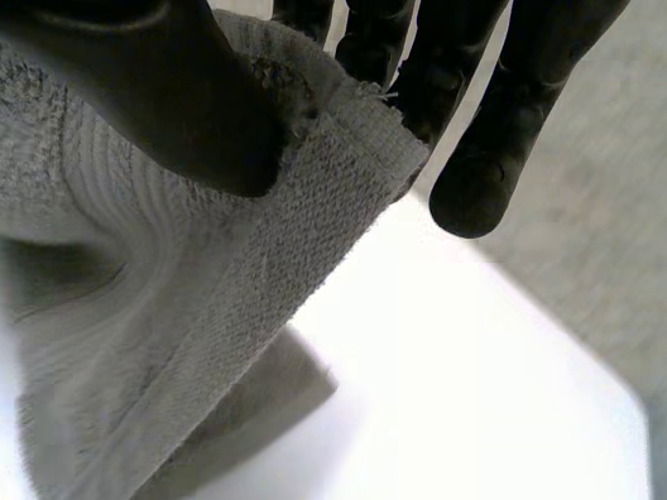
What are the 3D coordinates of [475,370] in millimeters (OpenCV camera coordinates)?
(140, 119, 501)

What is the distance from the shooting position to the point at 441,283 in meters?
0.589

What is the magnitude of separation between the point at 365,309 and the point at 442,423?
4.92 inches

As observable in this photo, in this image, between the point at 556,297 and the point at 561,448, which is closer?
the point at 561,448

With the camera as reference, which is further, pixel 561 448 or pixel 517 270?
pixel 517 270

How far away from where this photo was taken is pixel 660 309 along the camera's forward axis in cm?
60.7

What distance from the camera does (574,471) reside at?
1.531 feet

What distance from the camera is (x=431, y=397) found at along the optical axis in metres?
0.445

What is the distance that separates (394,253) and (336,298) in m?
0.126

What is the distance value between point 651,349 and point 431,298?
296mm

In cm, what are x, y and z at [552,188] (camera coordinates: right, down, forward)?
(27.2, -7.6, 62.6)

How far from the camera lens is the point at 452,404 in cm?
45.2

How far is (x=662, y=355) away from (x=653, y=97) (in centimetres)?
30.7

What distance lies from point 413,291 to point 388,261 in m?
0.043

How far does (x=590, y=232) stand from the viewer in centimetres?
62.0

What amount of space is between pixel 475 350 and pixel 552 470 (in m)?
0.126

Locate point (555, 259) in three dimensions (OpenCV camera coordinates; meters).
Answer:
(0.283, 0.012, 0.648)

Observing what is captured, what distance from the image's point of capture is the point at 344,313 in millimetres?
474

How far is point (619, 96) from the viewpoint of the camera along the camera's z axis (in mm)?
564

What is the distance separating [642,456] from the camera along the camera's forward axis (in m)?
0.544
